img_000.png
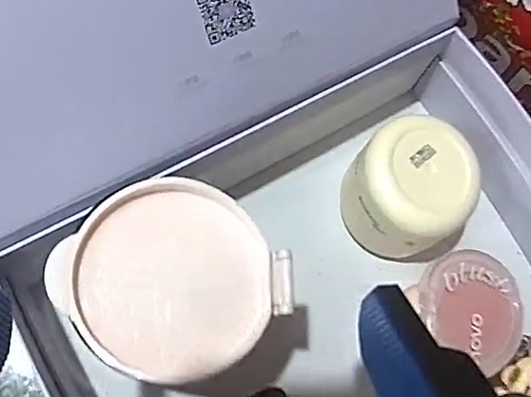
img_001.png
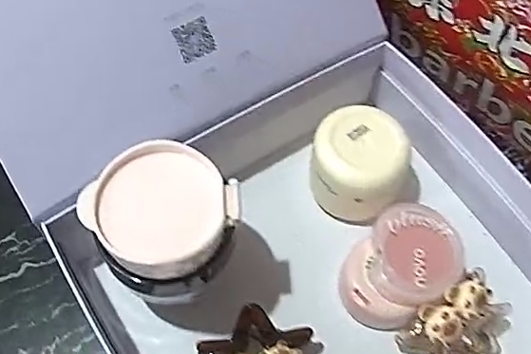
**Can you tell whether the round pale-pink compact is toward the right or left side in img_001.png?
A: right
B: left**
A

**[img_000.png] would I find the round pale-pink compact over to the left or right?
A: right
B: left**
B

